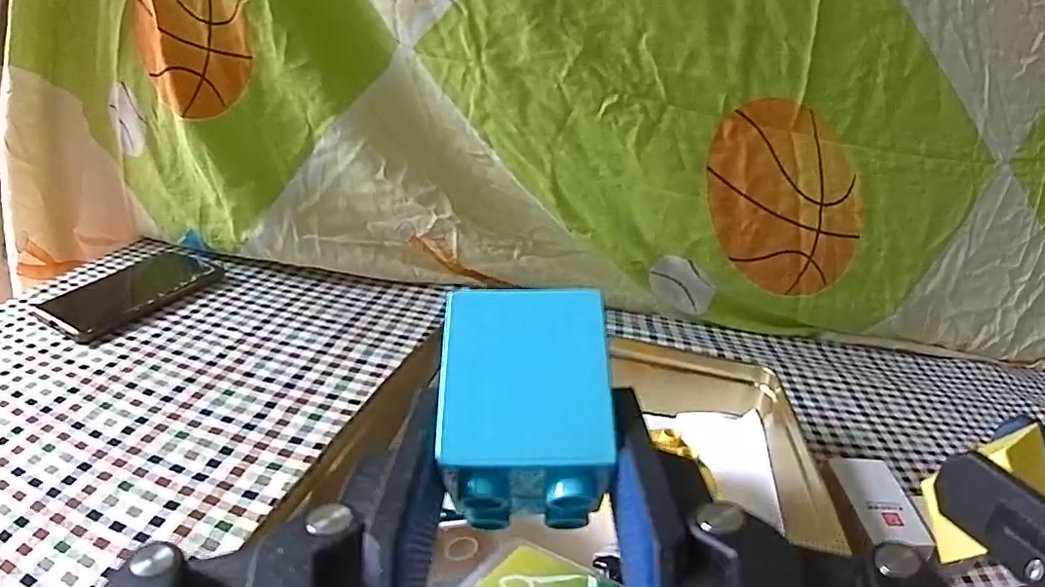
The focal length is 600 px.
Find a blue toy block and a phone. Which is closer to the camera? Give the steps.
Blue toy block: at (522, 431), depth: about 10.0 cm
Phone: at (116, 299), depth: about 36.2 cm
Comparison: 10.0 < 36.2
Answer: blue toy block
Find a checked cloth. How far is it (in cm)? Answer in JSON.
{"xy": [143, 426], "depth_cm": 25.2}
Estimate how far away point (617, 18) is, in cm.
41.4
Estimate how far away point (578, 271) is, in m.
0.503
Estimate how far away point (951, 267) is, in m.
0.462
